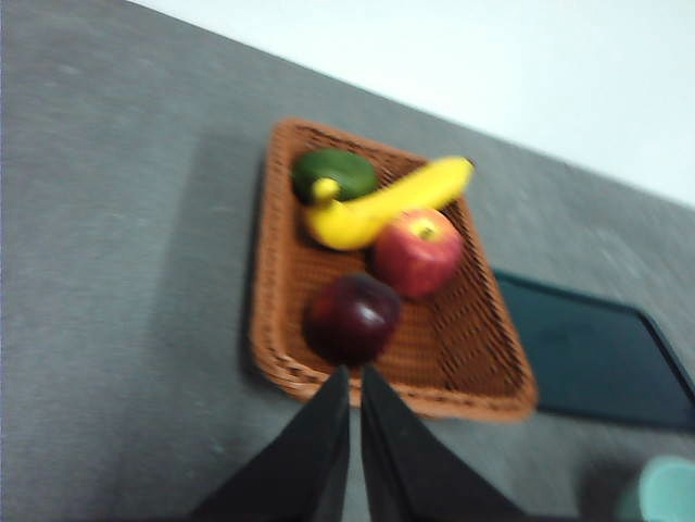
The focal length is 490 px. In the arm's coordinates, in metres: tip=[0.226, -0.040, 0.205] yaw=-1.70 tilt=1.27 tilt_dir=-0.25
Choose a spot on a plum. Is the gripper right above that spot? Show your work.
Plum: at (352, 318)
Where the gripper would land: below the picture
Gap right in the picture ≈ 0.043 m
Gap up in the picture ≈ 0.147 m
Picture right, in the arm's axes = (cos(yaw), sin(yaw)) = (cos(-1.70), sin(-1.70)) = (-0.129, -0.992)
Picture up, in the arm's axes = (-sin(yaw), cos(yaw)) = (0.992, -0.129)
Move = gap right * picture right + gap up * picture up = 0.043 * (-0.129, -0.992) + 0.147 * (0.992, -0.129) = (0.140, -0.062) m
Goal = tip + move = (0.226, -0.040) + (0.140, -0.062) = (0.366, -0.102) m
Length of the move = sqrt(0.140^2 + (-0.062)^2) = 0.153 m
Lined up (within 0.02 m)? 0.153 >= 0.02, so no
